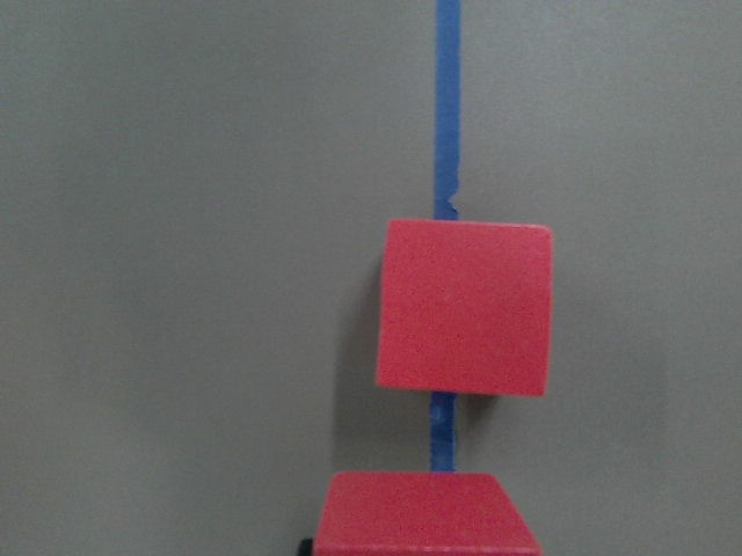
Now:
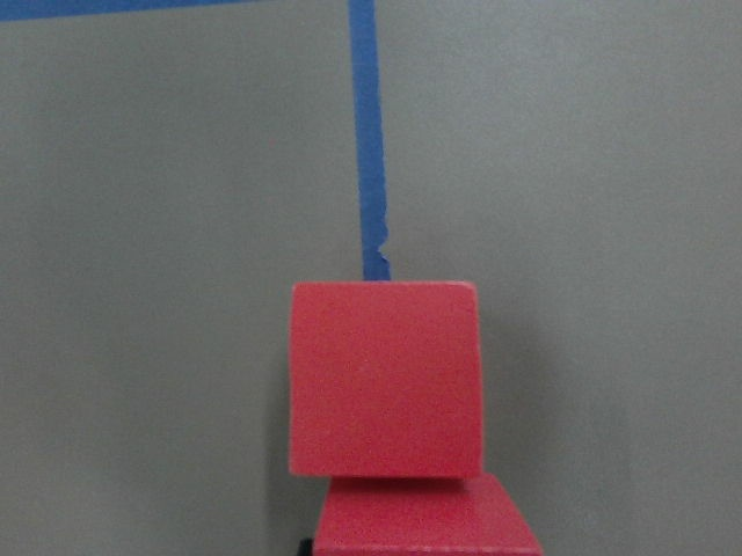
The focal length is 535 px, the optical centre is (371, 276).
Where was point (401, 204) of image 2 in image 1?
[473, 159]
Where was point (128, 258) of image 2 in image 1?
[217, 194]
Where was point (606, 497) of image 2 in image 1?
[641, 437]
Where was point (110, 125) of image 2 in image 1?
[205, 68]
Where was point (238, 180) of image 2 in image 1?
[322, 127]
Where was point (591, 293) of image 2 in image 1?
[644, 253]
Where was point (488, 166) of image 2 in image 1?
[557, 128]
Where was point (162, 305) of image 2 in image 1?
[247, 238]
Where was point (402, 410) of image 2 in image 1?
[480, 337]
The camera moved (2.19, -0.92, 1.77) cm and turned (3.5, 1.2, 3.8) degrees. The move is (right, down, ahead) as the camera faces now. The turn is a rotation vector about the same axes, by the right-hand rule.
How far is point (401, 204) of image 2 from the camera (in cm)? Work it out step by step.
In image 1: (473, 159)
Lens distortion: small
Without the rotation = (473, 159) rotated by (-3.5, -1.2, -3.8) degrees = (454, 187)
Shift in x = 454 − 401 = 53 px
Pixels from centre = 454 − 371 = 83 px
Depth = (focal length × move right − pixels from centre × move ahead) / shift = (535 × 2.19 − 83 × 1.77) / 53 = (1171.65 − 146.91) / 53 = 1024.74 / 53 = 19.3 cm
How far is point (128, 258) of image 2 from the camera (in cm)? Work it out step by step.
In image 1: (217, 194)
Lens distortion: small
Without the rotation = (217, 194) rotated by (-3.5, -1.2, -3.8) degrees = (202, 237)
Shift in x = 202 − 128 = 74 px
Pixels from centre = 202 − 371 = -169 px
Depth = (focal length × move right − pixels from centre × move ahead) / shift = (535 × 2.19 − (-169) × 1.77) / 74 = (1171.65 − (-299.13)) / 74 = 1470.78 / 74 = 19.9 cm
